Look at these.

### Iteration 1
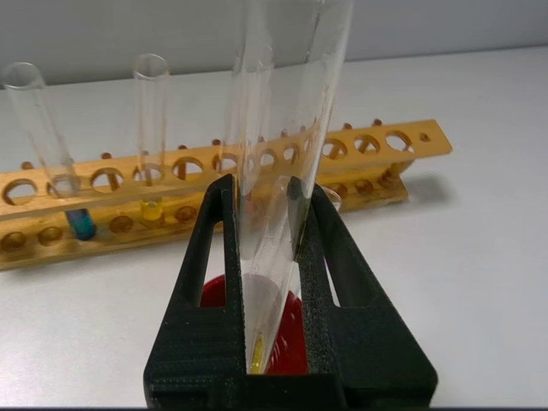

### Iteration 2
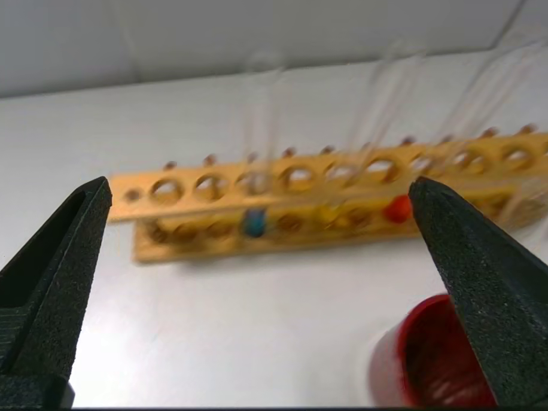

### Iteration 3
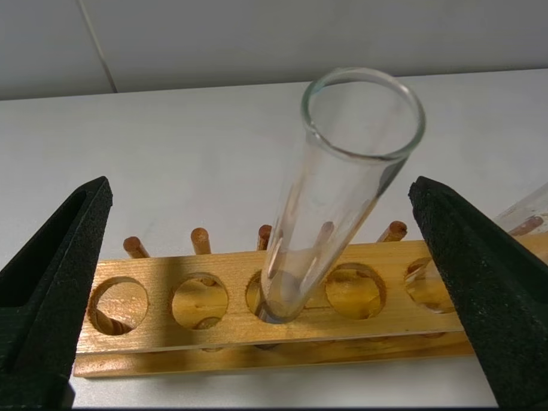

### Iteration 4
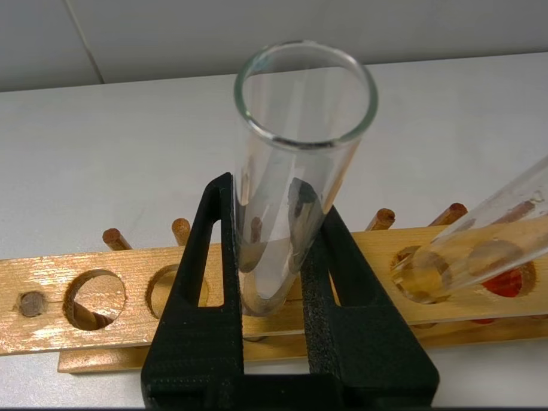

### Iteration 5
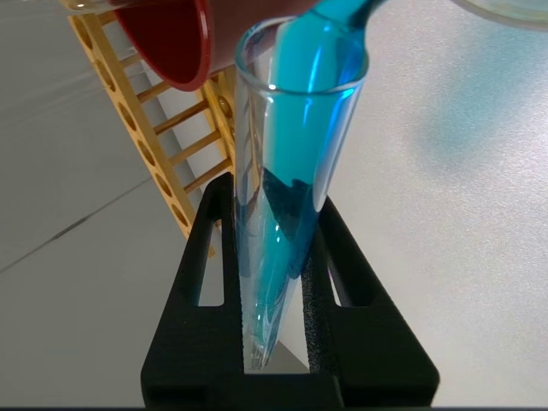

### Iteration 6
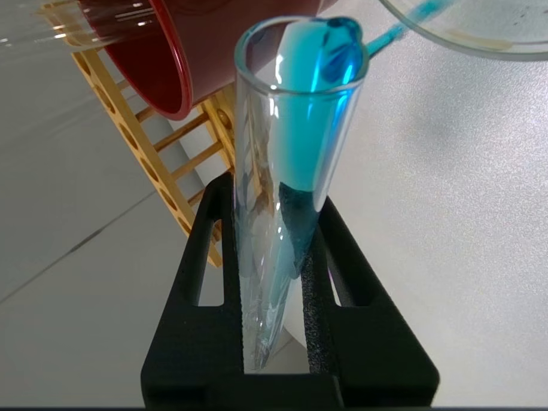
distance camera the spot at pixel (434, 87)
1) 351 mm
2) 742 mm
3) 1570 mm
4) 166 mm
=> 4
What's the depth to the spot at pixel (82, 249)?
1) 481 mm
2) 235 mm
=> 1
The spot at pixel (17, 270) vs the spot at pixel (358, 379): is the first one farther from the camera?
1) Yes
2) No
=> 1
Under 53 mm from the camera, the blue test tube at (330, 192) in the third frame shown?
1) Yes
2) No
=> 2
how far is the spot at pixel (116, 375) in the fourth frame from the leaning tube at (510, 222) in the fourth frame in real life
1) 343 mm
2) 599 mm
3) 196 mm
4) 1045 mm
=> 3
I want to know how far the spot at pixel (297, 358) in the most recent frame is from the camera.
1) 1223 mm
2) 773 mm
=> 2
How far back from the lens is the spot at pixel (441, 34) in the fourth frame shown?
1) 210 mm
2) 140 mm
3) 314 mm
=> 3
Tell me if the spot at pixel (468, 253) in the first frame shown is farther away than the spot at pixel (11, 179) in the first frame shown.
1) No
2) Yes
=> 2
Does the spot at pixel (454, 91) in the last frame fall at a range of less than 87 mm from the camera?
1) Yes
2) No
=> 2
